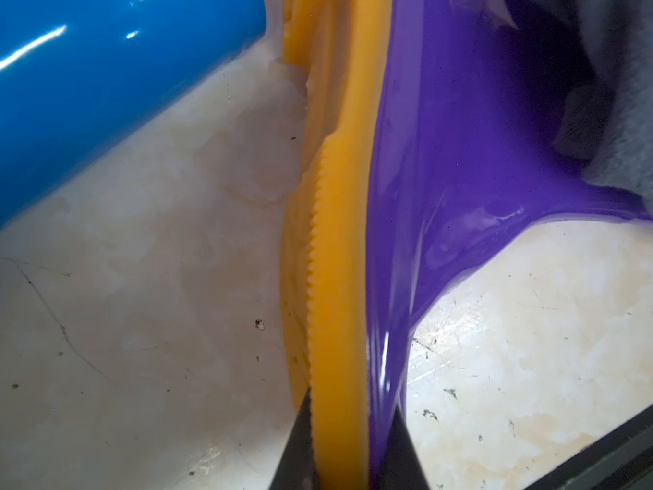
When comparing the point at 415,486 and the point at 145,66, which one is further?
the point at 145,66

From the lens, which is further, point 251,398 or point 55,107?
point 251,398

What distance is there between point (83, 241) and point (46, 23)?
7.3 centimetres

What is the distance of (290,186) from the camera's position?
14.7 cm

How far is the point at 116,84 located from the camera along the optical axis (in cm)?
11.2

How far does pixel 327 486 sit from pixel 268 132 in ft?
0.413

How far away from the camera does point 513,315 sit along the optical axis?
0.530 ft

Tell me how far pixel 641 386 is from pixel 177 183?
257mm

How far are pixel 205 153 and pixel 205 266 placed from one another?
47 millimetres

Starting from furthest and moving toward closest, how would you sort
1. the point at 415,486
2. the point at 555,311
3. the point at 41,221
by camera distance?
the point at 555,311 > the point at 41,221 > the point at 415,486

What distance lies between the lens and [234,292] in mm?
143

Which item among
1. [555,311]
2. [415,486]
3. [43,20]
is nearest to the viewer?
[415,486]

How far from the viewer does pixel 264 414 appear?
0.470 feet

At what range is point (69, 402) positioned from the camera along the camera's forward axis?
0.133 meters

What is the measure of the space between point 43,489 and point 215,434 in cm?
6.2

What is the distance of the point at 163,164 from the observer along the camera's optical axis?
0.460ft

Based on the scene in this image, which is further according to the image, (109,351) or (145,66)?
(109,351)

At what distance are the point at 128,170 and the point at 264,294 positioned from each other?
7.5 cm

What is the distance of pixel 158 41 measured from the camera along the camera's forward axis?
0.110 m

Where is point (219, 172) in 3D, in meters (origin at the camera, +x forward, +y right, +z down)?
(0.143, -0.047, -0.030)

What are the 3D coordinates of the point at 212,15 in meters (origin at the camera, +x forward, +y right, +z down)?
(0.112, -0.040, -0.076)

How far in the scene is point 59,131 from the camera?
0.370 ft

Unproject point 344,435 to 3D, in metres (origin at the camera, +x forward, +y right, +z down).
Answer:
(0.064, 0.004, 0.034)
